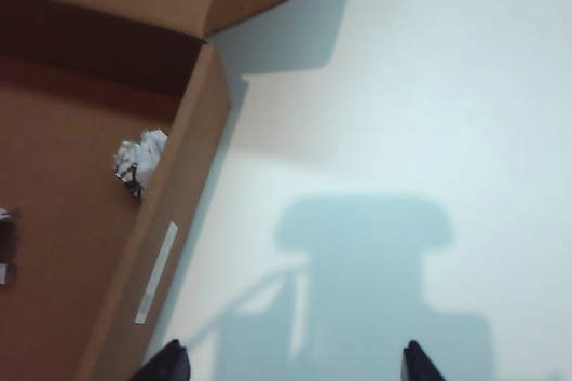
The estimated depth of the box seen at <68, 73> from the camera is 0.267 m.
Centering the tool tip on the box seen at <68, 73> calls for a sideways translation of 0.144 m left.
